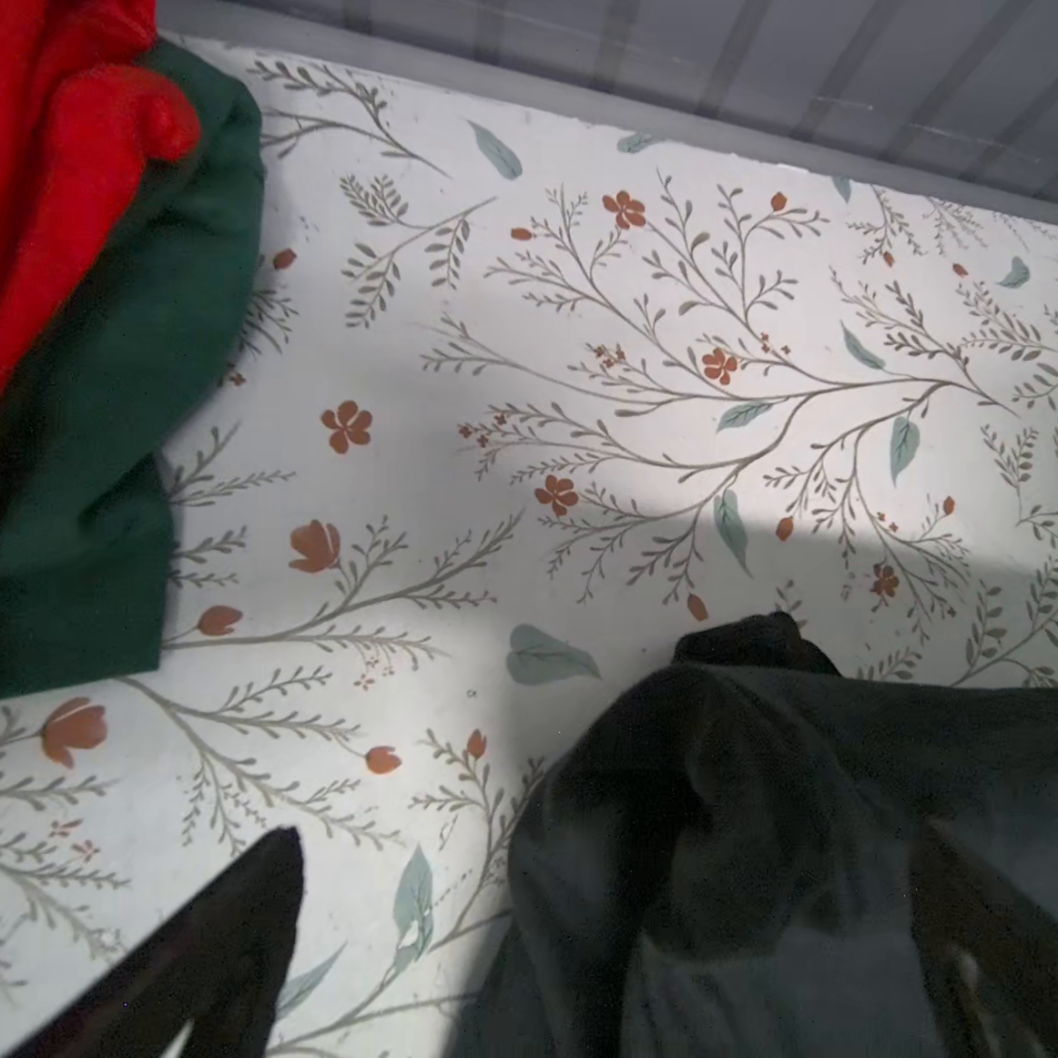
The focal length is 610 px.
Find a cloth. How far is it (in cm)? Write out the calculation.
Position in the image: (59, 615)
Edge pixels: (39, 688), (201, 61)
Apparent size = √((201 − 39)² + (688 − 61)²) = 648 px
True size ≈ 17.7 cm
Distance from the camera = focal length × true size ÷ apparent size = 610 × 17.7 ÷ 648 = 16.7 cm
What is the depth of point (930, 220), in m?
0.317
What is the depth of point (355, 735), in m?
0.184
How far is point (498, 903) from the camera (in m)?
0.182
